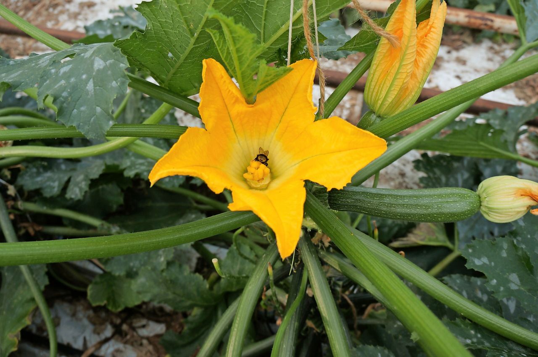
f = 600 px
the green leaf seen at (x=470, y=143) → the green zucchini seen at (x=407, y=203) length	244 millimeters
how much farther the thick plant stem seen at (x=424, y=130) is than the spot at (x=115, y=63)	107 millimeters
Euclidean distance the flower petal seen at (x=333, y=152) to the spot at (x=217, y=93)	95 millimeters
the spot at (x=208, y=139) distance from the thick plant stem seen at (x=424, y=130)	238 millimeters
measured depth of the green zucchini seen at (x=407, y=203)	494 millimeters
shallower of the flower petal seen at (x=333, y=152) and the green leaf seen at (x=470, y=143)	the flower petal
